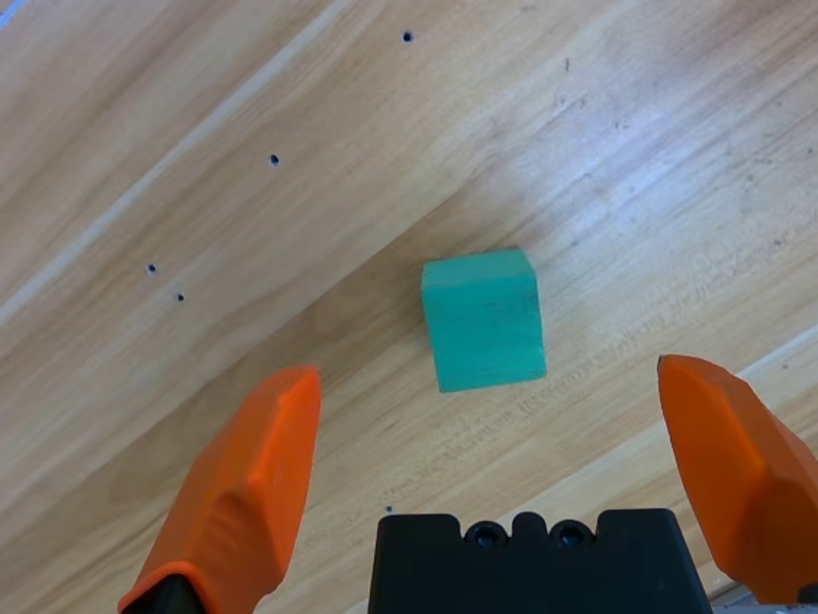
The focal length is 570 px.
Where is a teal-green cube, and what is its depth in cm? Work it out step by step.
Pixel: (480, 302)
Edges: (427, 328), (538, 312)
Span in the image = √((538 - 427)² + (328 - 312)²) = 112 px
Actual span ≈ 3.9 cm
Depth = focal length × actual span / span in the image = 570 × 3.9 / 112 = 19.8 cm
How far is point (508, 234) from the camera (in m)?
0.23
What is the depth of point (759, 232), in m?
0.23
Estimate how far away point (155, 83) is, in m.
0.21
